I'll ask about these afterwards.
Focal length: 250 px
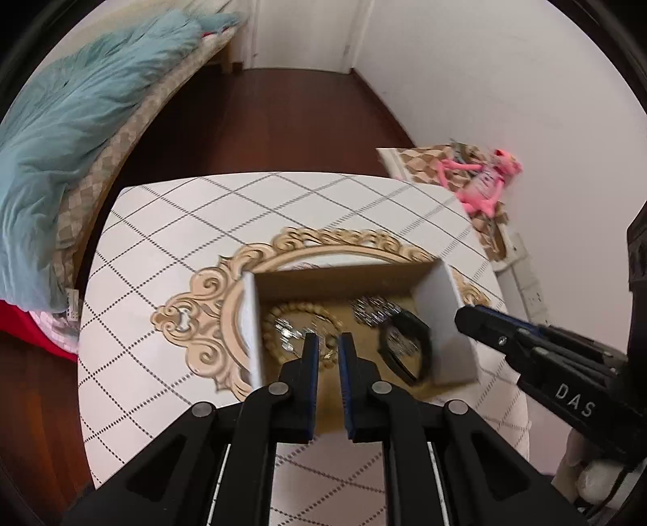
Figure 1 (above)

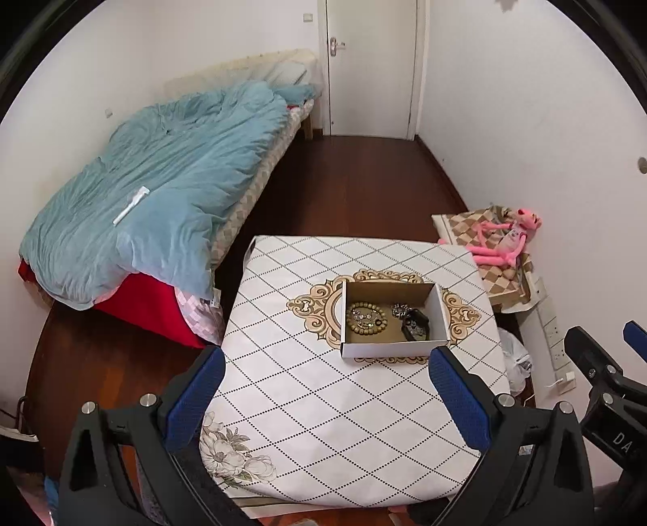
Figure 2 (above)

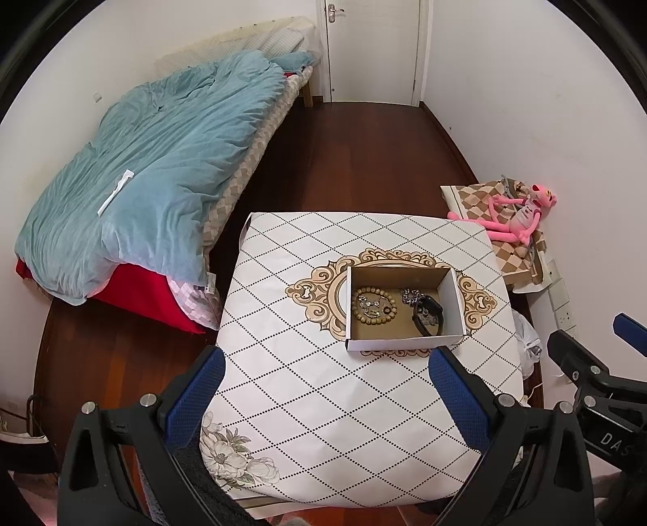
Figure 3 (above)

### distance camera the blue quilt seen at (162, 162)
approximately 45.9 cm

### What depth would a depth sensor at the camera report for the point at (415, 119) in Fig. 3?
approximately 179.0 cm

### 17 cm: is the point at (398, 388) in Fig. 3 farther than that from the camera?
yes

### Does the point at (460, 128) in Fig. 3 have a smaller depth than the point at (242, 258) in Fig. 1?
no

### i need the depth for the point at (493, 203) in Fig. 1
approximately 58.7 cm

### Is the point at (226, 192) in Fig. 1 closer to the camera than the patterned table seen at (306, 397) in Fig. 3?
yes

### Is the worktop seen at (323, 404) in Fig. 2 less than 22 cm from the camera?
no

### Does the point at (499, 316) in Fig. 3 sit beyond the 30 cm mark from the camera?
yes

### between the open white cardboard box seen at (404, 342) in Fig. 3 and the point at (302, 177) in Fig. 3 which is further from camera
the point at (302, 177) in Fig. 3

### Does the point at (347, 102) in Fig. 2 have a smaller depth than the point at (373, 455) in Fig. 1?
no

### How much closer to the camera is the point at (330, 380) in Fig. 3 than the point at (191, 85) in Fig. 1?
91.0 cm

